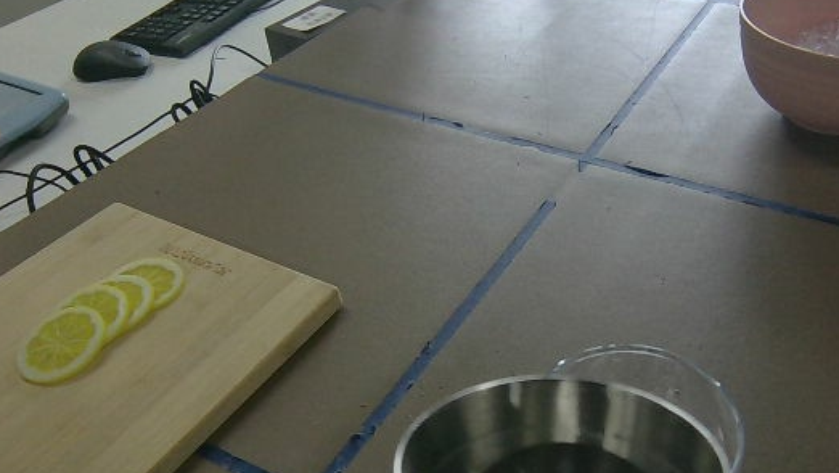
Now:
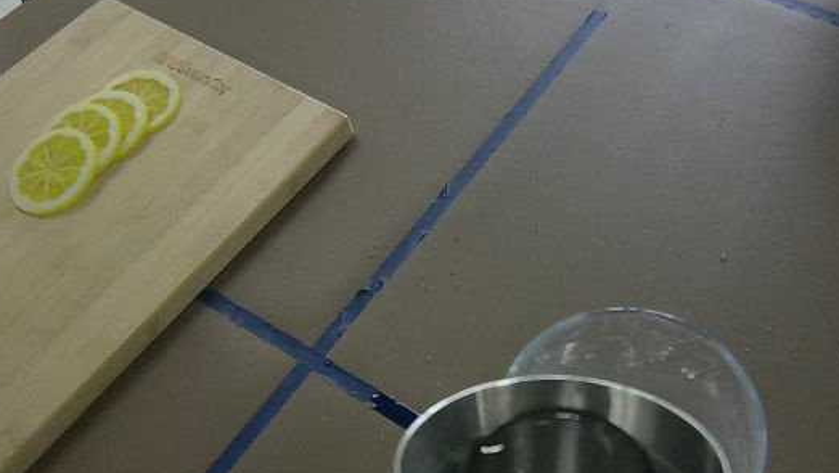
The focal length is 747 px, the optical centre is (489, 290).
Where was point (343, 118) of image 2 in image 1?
[333, 289]
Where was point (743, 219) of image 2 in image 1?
[694, 357]
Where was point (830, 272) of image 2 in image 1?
[776, 396]
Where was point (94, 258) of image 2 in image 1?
[97, 419]
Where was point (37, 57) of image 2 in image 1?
[49, 252]
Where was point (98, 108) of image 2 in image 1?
[109, 289]
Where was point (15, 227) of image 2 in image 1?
[20, 396]
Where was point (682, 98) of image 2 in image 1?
[628, 264]
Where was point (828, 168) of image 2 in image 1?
[760, 312]
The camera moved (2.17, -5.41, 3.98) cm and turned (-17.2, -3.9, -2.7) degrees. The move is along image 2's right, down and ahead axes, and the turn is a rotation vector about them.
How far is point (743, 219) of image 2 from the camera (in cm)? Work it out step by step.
Same point in image 1: (694, 357)
Lens distortion: small
Corrected for the turn = (694, 357) rotated by (17.2, 3.9, 2.7) degrees = (756, 141)
Shift in y = 141 - 219 = -78 px
Pixels from centre = 141 - 290 = -149 px
Depth = (focal length · move down - pixels from centre · move ahead) / shift = (747 · (-5.41) - (-149) · 3.98) / (-78) = (-4041.27 - (-593.02)) / (-78) = -3448.25 / (-78) = 44.2 cm
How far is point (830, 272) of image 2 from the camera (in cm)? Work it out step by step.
Same point in image 1: (776, 396)
Lens distortion: small
Corrected for the turn = (776, 396) rotated by (17.2, 3.9, 2.7) degrees = (836, 185)
Shift in y = 185 - 272 = -87 px
Pixels from centre = 185 - 290 = -105 px
Depth = (focal length · move down - pixels from centre · move ahead) / shift = (747 · (-5.41) - (-105) · 3.98) / (-87) = (-4041.27 - (-417.9)) / (-87) = -3623.37 / (-87) = 41.6 cm
